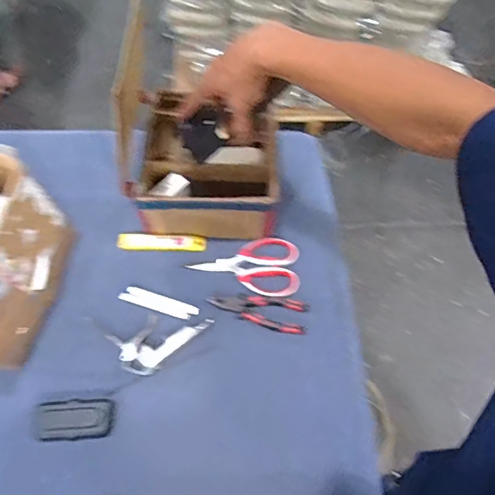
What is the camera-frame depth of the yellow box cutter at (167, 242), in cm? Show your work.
Edge pixels: (116, 242), (206, 243)
Physical span across the line of sight ≈ 15.1 cm
Span in the image = √((206 - 116)² + (243 - 242)²) = 90 px
Focal length ≈ 430 px
Distance = focal length × physical span / span in the image = 430 × 15.1 / 90 = 72.1 cm
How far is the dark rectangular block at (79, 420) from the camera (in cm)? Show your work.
Edge pixels: (33, 420), (114, 418)
Physical span across the line of sight ≈ 11.4 cm
Span in the image = √((114 - 33)² + (420 - 418)²) = 81 px
Distance = focal length × physical span / span in the image = 430 × 11.4 / 81 = 60.5 cm
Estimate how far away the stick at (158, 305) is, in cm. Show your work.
Edge pixels: (122, 292), (195, 315)
Physical span across the line of sight ≈ 12.0 cm
Span in the image = √((195 - 122)² + (315 - 292)²) = 77 px
Distance = focal length × physical span / span in the image = 430 × 12.0 / 77 = 67.0 cm
